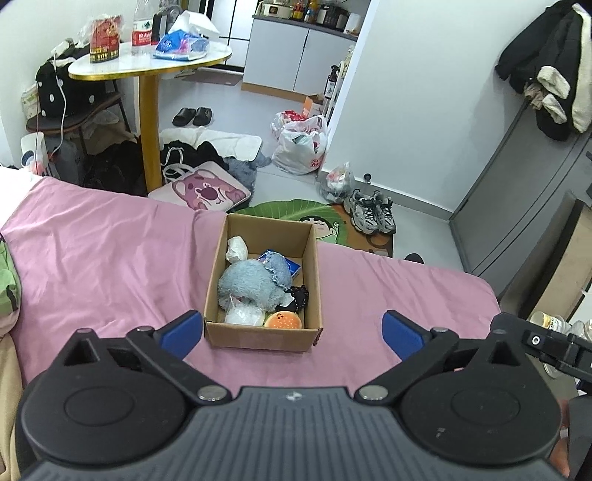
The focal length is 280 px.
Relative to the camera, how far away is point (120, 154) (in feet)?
3.49

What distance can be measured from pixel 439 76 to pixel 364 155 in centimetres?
60.0

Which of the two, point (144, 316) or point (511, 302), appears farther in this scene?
point (511, 302)

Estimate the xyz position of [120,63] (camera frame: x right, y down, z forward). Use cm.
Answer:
(-47.3, -50.4, 51.6)

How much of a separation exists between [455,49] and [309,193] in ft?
3.54

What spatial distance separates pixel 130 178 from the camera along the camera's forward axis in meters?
1.04

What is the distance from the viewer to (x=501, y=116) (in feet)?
3.35

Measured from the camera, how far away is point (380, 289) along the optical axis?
53.0cm

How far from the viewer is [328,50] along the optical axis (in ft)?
6.15

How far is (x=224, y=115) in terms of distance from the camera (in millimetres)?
1837

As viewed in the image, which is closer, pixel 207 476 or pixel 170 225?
pixel 207 476

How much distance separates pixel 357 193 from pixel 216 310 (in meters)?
1.10

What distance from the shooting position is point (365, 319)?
1.574ft

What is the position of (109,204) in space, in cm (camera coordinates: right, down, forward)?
(-40.5, -9.4, 50.4)

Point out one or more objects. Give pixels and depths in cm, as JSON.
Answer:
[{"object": "cardboard box", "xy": [263, 335], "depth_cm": 34.1}, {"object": "pink bed", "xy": [111, 259], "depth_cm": 44.0}]

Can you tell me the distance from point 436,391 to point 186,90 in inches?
106.49

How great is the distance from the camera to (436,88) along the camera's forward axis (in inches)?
40.48

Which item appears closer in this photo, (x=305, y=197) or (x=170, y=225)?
(x=170, y=225)
